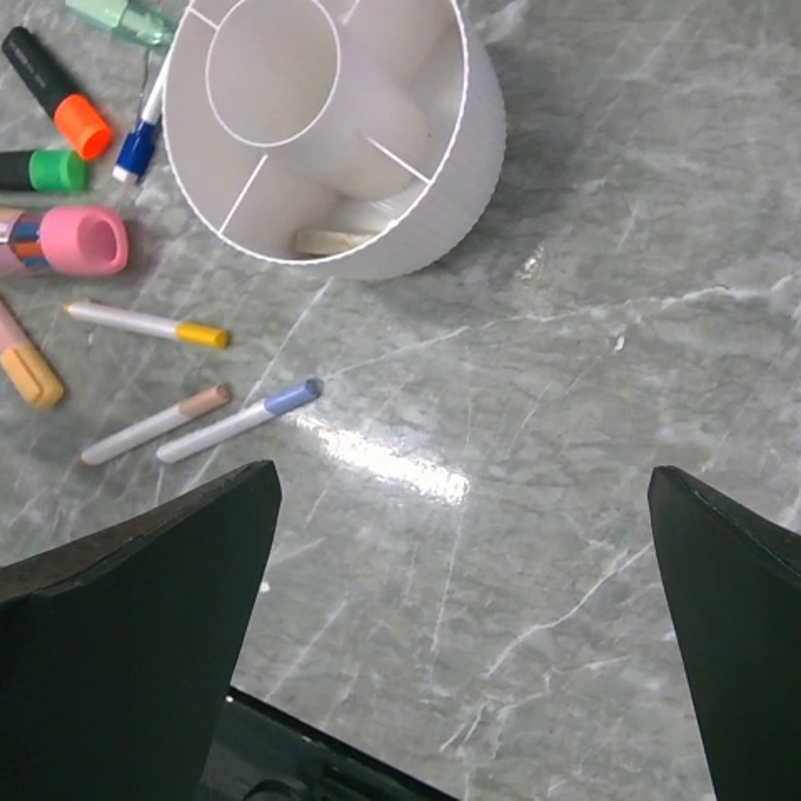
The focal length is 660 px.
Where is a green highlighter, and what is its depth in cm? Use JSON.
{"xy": [157, 29], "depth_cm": 40.0}
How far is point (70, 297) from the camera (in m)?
0.442
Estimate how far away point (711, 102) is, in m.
0.323
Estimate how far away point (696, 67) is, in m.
0.324
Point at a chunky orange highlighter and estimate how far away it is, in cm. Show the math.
Position in the image: (45, 79)
Edges: (9, 33), (102, 151)
Apparent size = √((102 - 9)² + (151 - 33)²) = 150 px
Actual size ≈ 10.2 cm
Depth = focal length × actual size / apparent size = 660 × 10.2 / 150 = 44.9 cm
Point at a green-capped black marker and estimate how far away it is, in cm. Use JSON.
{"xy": [15, 171], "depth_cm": 42.8}
